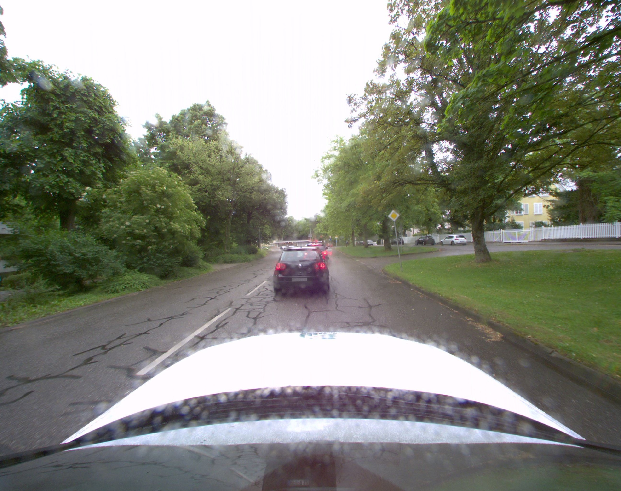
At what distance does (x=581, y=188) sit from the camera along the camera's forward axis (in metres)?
22.3

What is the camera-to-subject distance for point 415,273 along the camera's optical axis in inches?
399

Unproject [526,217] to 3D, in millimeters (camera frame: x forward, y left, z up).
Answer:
(40027, -36500, 4518)

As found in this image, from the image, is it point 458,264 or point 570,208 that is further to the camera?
point 570,208

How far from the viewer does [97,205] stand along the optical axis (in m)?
13.6

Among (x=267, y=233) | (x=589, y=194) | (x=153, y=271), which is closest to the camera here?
(x=153, y=271)

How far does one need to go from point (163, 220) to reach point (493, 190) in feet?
47.3

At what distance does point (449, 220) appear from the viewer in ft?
138

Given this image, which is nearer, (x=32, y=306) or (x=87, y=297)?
(x=32, y=306)

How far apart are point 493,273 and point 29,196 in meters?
20.5

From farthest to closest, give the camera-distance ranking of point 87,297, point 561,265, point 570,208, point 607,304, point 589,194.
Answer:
point 570,208
point 589,194
point 561,265
point 87,297
point 607,304

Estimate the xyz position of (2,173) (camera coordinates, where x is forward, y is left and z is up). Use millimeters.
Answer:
(10753, 14429, 3241)

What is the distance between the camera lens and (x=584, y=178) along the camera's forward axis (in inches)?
753

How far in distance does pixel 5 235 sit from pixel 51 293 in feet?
52.0

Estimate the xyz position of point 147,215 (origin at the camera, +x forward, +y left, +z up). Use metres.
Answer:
(11.11, 8.01, 1.35)

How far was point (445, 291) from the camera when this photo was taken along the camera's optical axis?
20.8 ft

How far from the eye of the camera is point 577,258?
9.82 meters

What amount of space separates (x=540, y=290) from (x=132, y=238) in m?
14.9

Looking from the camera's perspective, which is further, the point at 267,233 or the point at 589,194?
the point at 267,233

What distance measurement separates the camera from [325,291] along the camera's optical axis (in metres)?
6.82

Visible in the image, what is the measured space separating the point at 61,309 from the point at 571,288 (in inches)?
545

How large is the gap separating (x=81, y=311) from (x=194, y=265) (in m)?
8.20

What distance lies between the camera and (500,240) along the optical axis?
30429mm
